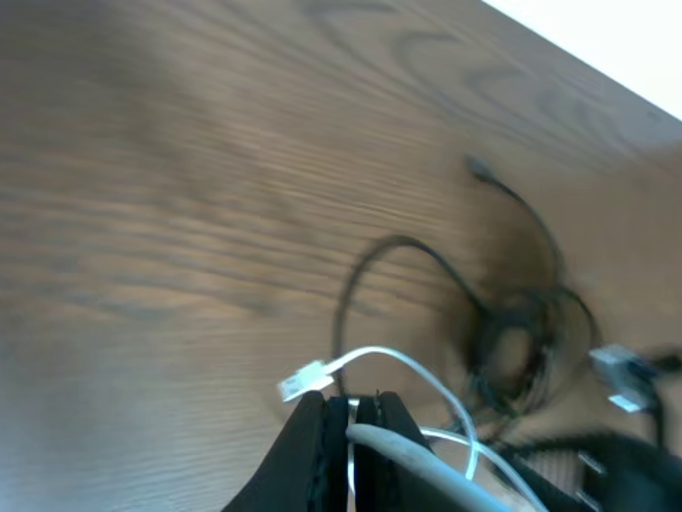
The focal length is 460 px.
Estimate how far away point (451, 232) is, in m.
0.45
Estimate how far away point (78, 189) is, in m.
0.26
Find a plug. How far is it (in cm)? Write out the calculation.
Location: (311, 379)
Opposite edges: (281, 393), (326, 371)
Size in the image = √((326 − 281)² + (393 − 371)²) = 50 px
Real size ≈ 3.7 cm
Depth = focal length × real size ÷ size in the image = 460 × 3.7 ÷ 50 = 34.0 cm
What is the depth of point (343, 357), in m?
0.36
